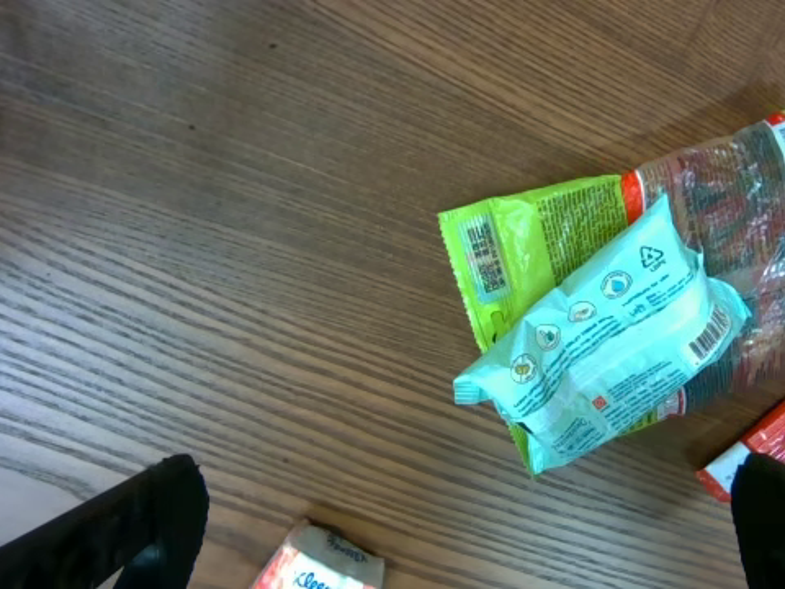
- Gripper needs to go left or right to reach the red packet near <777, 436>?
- right
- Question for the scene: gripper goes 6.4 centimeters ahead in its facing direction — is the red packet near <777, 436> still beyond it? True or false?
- true
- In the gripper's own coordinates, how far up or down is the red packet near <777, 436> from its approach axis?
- 12.4 centimeters down
